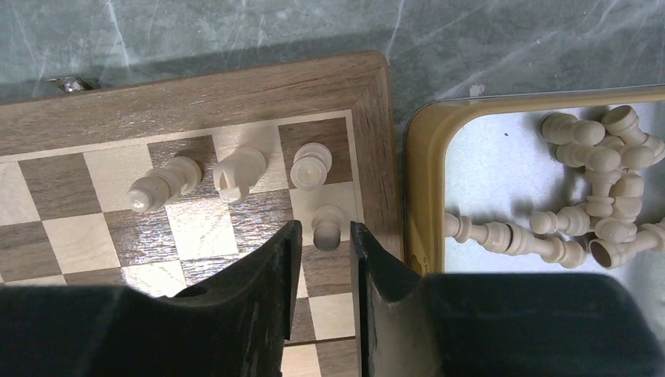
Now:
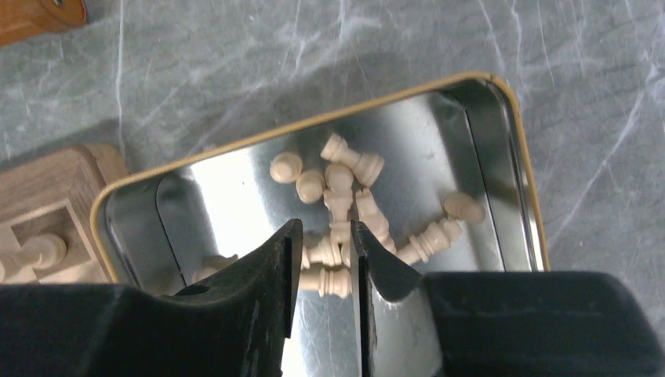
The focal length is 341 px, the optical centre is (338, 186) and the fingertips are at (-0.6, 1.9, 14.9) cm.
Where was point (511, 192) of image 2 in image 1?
out of view
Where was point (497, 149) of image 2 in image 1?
out of view
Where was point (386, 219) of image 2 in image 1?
[642, 204]
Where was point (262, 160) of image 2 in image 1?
[533, 115]
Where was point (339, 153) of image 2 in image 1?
[627, 130]
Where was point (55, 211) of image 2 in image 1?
[332, 120]
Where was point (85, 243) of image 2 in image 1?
[352, 160]
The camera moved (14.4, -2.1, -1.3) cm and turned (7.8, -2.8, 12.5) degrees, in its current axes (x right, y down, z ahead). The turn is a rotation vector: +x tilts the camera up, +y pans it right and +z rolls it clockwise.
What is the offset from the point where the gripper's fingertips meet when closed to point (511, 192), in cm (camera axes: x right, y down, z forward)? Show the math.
Same point in image 1: out of view, so can't triangulate
Depth ~ 16.0 cm
Right of the camera = (x - centre x) * depth / focal length = (511 - 338) * 16.0 / 341 = 8.1 cm
Down from the camera = (y - centre y) * depth / focal length = (192 - 186) * 16.0 / 341 = 0.3 cm
From the fingertips = (right, down, depth) - fingertips = (8.1, 0.3, 16.0) - (-0.6, 1.9, 14.9) = (8.7, -1.6, 1.1) cm
Is that point where the fingertips would close? no
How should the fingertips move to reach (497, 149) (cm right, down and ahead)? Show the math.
Same point in image 1: out of view, so can't triangulate
Depth ~ 16.3 cm
Right of the camera = (x - centre x) * depth / focal length = (497 - 338) * 16.3 / 341 = 7.6 cm
Down from the camera = (y - centre y) * depth / focal length = (149 - 186) * 16.3 / 341 = -1.8 cm
From the fingertips = (right, down, depth) - fingertips = (7.6, -1.8, 16.3) - (-0.6, 1.9, 14.9) = (8.2, -3.7, 1.4) cm
Is that point where the fingertips would close? no
